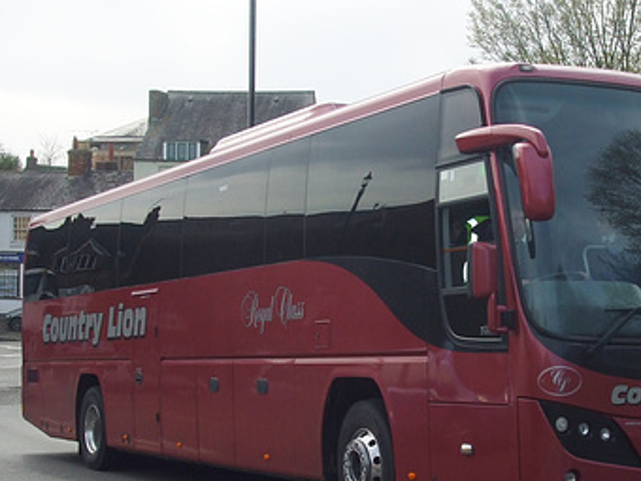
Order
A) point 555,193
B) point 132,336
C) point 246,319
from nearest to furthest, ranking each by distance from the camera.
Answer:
point 555,193 < point 246,319 < point 132,336

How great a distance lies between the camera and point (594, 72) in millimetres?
9635

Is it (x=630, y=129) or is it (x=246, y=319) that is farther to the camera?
(x=246, y=319)

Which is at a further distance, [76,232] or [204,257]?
[76,232]

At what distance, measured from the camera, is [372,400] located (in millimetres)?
10682

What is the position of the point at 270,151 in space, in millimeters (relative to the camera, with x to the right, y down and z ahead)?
(-515, -921, 13167)

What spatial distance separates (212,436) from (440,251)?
5121 mm

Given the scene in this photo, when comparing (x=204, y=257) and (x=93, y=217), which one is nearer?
(x=204, y=257)

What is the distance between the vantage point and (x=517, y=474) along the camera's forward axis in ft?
28.3

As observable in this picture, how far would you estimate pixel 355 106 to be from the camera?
11674 mm

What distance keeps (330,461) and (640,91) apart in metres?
4.31

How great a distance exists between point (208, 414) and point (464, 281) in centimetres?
546

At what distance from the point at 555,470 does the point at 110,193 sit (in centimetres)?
1095

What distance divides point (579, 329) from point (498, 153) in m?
1.42

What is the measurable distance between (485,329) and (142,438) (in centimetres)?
802

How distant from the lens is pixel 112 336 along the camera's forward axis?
56.3 feet

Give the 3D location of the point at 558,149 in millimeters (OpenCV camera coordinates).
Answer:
(1764, -672, 9196)

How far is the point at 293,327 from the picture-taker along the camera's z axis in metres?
12.0

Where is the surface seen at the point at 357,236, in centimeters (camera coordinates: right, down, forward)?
(32, -3, 1099)

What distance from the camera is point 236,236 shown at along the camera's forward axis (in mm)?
13605

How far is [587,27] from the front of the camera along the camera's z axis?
45.6m

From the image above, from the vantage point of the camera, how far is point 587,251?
8855 mm

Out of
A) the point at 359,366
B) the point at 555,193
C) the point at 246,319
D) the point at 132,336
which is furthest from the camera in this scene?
the point at 132,336
